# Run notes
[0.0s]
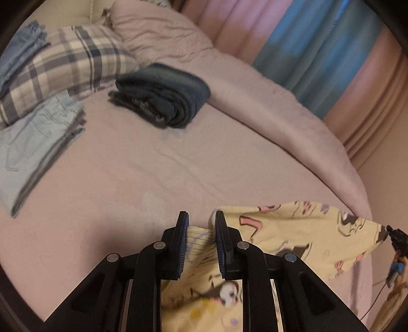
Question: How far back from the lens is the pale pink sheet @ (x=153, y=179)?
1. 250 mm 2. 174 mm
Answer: 1.

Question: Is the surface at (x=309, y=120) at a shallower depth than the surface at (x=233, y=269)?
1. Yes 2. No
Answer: 2.

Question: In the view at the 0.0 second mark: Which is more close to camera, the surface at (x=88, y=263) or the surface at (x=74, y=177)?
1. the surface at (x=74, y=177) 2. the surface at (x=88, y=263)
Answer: 2.

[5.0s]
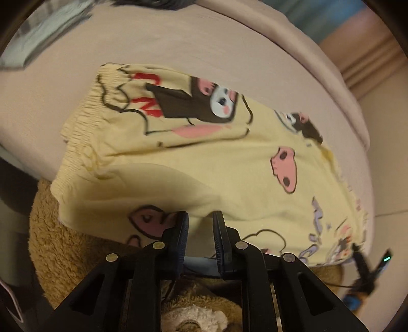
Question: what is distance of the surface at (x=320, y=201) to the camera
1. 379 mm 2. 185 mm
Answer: 2.

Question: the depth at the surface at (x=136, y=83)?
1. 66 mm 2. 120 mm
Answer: 2.

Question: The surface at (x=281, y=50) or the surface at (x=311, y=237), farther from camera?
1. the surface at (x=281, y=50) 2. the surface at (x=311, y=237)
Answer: 1.

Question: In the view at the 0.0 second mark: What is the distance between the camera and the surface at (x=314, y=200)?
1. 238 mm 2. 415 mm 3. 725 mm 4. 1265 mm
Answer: 2.

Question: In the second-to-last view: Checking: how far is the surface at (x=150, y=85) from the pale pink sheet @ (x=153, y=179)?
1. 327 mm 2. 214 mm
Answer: 2.

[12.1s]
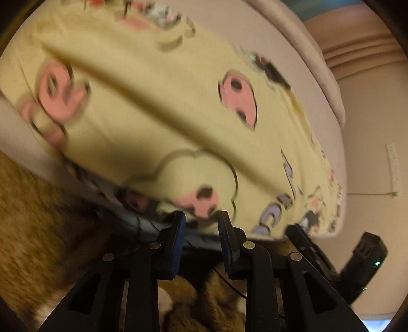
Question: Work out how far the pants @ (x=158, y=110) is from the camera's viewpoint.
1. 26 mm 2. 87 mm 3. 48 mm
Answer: 2.

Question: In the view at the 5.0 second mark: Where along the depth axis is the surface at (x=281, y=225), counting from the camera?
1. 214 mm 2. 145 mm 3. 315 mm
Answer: 2.

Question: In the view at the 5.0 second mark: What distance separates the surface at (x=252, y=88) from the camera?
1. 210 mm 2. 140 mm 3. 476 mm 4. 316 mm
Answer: 1.

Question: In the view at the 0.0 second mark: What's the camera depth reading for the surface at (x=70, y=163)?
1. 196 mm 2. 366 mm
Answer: 1.

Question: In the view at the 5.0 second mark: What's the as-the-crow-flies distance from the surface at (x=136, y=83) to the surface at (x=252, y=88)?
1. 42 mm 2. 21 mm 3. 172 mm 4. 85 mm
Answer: 3.

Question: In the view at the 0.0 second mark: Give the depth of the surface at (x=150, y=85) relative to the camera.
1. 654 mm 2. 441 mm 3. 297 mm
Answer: 3.

